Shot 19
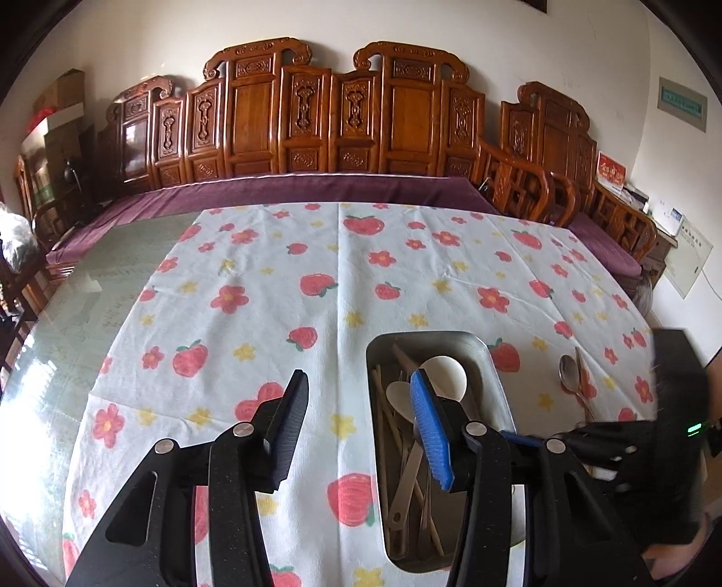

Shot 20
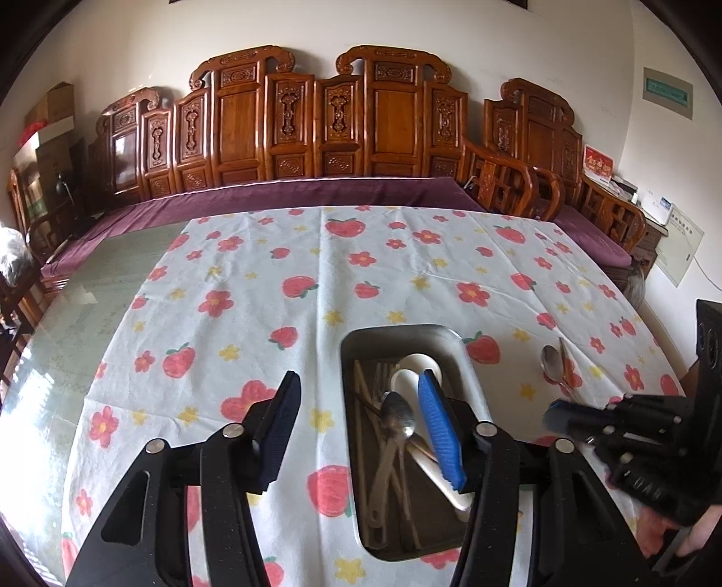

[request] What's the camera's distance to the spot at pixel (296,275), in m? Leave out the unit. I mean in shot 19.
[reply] 0.400
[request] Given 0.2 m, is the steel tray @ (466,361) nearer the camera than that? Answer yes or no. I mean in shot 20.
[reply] No
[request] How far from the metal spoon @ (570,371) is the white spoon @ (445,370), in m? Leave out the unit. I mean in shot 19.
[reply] 0.191
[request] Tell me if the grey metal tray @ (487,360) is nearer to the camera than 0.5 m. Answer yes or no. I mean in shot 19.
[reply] Yes
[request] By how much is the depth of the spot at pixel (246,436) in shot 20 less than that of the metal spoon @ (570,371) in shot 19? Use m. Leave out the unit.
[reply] 0.203
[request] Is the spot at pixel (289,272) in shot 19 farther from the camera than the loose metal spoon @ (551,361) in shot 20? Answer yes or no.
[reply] Yes
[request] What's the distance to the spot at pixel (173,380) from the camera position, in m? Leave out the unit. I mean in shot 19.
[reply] 0.259
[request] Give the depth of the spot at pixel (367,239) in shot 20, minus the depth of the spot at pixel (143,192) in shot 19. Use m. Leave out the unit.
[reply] -0.541
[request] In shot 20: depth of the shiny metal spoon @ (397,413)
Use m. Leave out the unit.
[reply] 0.215
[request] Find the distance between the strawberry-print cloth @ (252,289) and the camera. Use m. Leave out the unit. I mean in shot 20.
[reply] 0.388
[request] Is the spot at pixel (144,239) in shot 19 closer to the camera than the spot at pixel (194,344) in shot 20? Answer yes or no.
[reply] No
